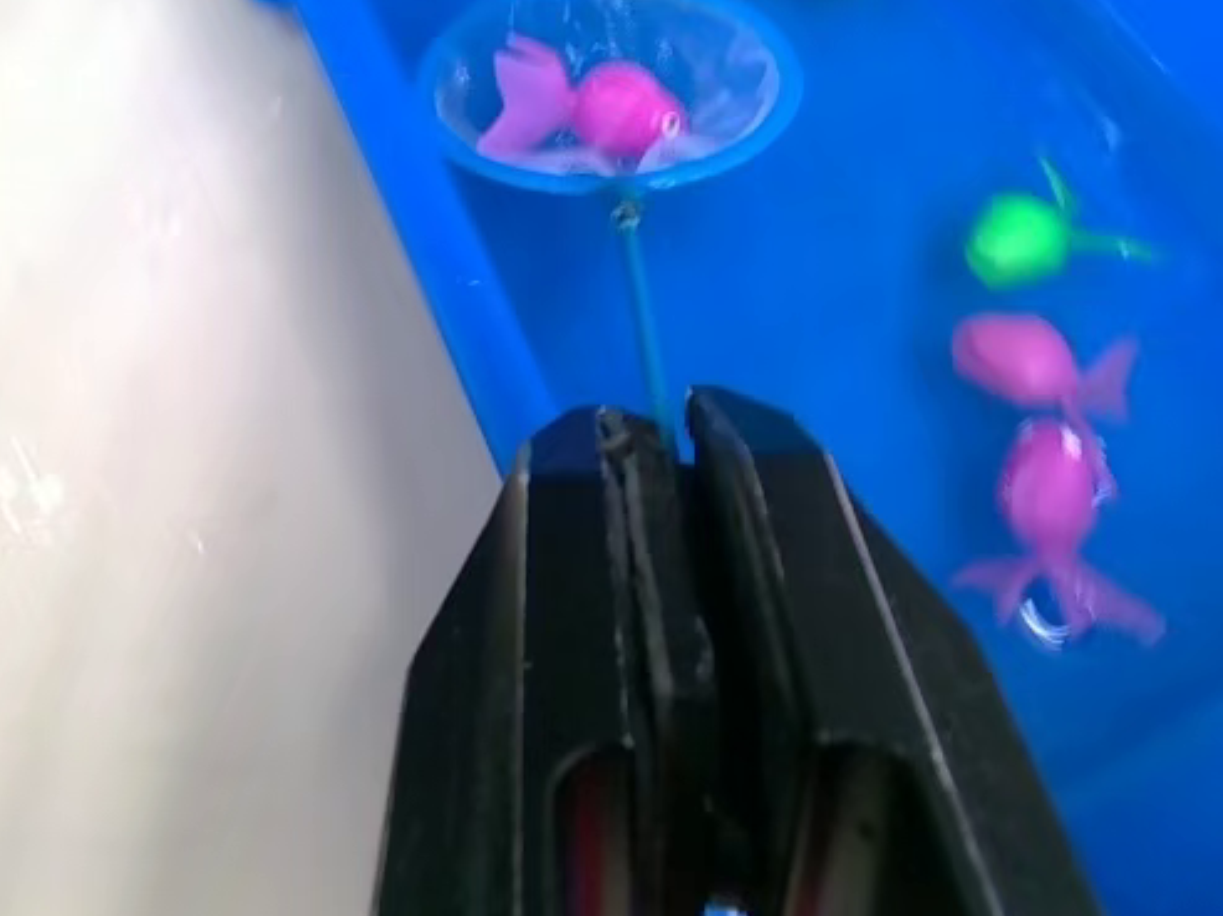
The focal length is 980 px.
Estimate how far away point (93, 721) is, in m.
0.173
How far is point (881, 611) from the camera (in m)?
0.062
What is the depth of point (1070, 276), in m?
0.197
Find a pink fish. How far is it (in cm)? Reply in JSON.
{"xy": [589, 105], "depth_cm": 18.2}
